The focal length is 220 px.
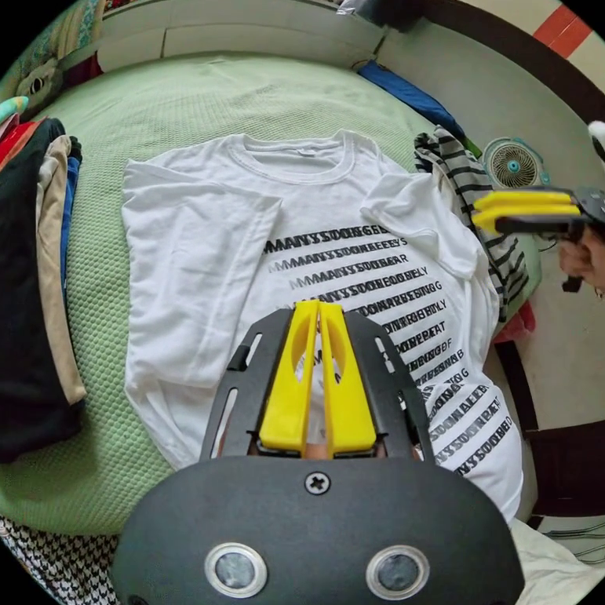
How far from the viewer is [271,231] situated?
21.8cm

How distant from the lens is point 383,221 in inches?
10.10

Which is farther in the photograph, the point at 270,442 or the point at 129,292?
the point at 129,292

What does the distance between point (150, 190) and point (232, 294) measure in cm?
15.1

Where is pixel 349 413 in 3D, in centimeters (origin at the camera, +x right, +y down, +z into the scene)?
(1.5, 3.7, 6.7)

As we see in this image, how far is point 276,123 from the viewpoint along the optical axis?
30.4cm

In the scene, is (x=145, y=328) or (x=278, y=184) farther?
(x=278, y=184)

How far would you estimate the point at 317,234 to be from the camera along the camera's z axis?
0.231 meters

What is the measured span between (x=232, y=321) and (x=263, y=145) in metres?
0.258

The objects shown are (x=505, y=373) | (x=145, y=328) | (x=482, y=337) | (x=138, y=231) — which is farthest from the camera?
(x=505, y=373)

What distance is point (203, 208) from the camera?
0.667ft

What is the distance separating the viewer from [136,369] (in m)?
0.131

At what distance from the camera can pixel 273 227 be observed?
221 mm

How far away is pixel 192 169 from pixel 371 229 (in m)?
0.230

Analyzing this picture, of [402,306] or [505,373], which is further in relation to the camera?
[505,373]

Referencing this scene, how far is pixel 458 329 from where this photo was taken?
0.231 m

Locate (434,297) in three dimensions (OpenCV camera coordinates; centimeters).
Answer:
(15.6, -0.7, 23.2)

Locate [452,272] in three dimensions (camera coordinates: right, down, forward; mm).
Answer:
(201, -43, 253)

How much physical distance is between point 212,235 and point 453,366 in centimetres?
29.9

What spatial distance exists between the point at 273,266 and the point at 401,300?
13.7 cm

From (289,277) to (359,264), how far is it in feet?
0.255

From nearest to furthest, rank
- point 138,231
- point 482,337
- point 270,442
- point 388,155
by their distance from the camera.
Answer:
point 270,442 → point 138,231 → point 482,337 → point 388,155

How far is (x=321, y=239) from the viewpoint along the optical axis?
0.229 meters
